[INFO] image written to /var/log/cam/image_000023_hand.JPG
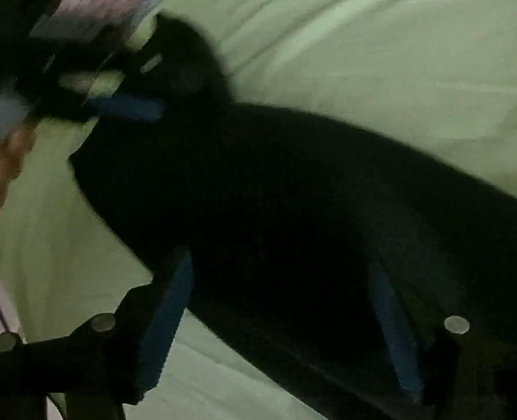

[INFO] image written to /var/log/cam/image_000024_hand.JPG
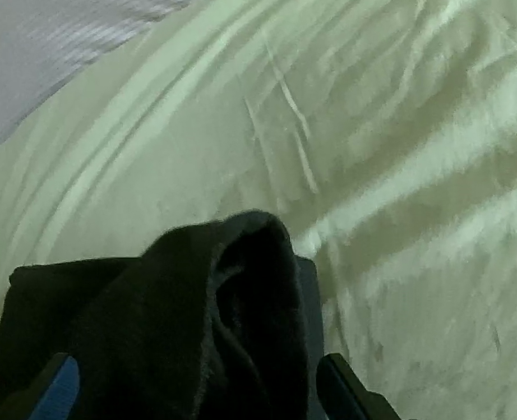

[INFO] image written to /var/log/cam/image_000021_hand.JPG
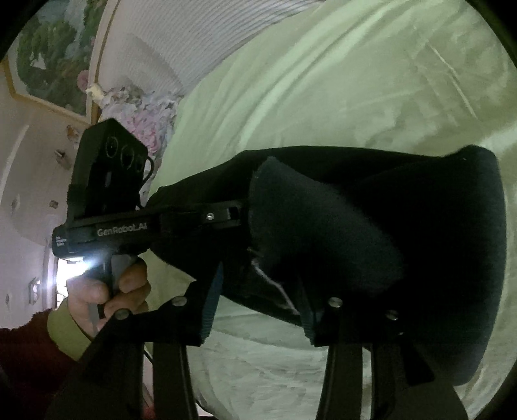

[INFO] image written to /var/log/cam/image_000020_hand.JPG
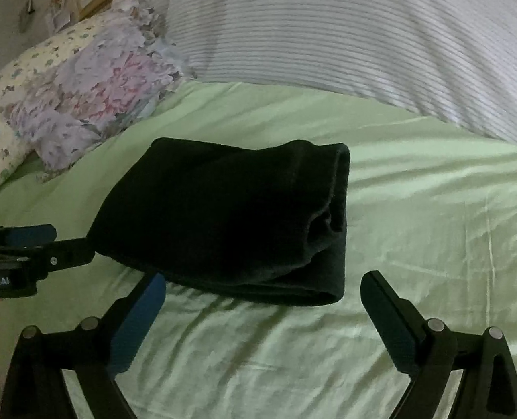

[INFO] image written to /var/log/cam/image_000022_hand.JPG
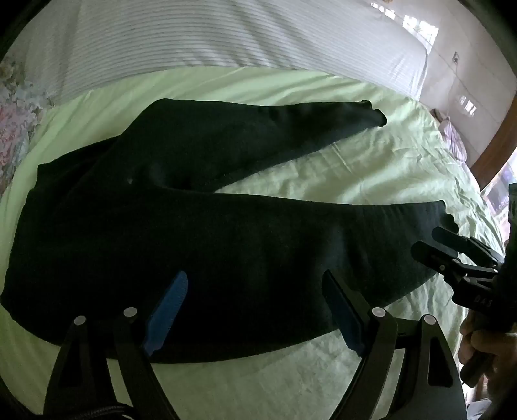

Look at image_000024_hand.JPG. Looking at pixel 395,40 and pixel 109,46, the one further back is pixel 109,46.
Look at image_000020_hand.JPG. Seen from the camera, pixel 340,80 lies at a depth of thirty-seven centimetres.
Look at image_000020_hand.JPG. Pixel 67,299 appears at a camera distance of twenty-one centimetres.
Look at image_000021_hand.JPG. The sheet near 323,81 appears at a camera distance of twenty centimetres.
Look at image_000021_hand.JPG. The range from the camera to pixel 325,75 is twenty centimetres.
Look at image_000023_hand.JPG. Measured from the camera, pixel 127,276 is thirty centimetres away.
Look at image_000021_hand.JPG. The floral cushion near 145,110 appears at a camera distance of fifty centimetres.
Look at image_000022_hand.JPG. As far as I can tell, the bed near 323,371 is fourteen centimetres from the camera.
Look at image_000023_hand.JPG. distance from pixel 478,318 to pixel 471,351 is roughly seven centimetres
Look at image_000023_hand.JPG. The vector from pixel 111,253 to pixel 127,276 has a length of four centimetres.
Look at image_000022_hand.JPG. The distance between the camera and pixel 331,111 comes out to thirty-four centimetres.
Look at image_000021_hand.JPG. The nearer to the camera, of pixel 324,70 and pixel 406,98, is pixel 406,98.
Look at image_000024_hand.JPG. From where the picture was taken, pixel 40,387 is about seven centimetres away.
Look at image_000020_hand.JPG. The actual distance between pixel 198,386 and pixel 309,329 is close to ten centimetres.
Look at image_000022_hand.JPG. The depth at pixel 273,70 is thirty-eight centimetres.
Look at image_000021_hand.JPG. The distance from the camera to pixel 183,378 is four centimetres.
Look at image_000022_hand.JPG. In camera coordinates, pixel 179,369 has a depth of thirteen centimetres.
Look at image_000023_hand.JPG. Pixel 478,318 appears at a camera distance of twelve centimetres.
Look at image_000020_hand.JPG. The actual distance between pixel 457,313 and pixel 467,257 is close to seven centimetres.
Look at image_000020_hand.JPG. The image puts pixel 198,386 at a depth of sixteen centimetres.
